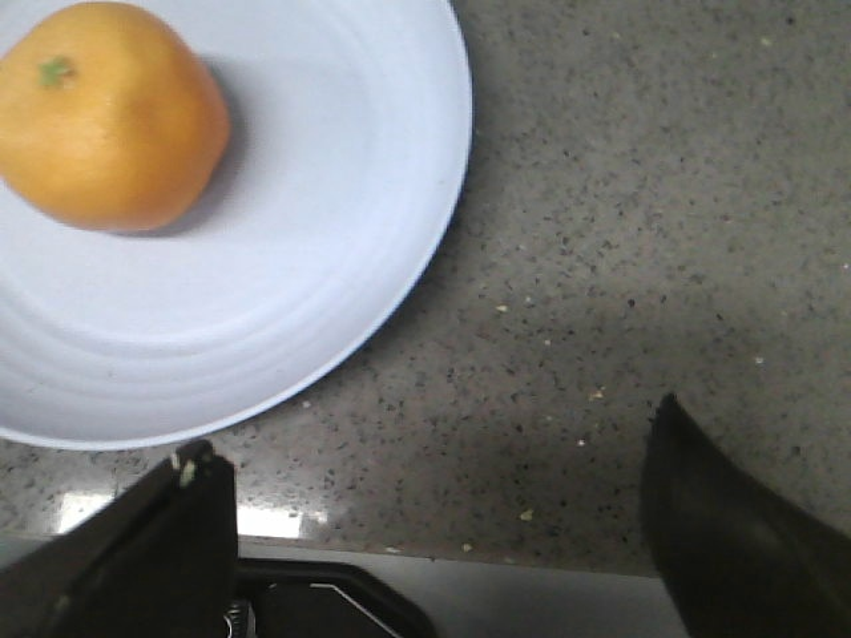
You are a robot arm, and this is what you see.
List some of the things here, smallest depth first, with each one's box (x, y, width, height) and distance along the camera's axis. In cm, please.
1. orange fruit: [0, 1, 230, 229], 19.3 cm
2. white plate: [0, 0, 472, 449], 24.9 cm

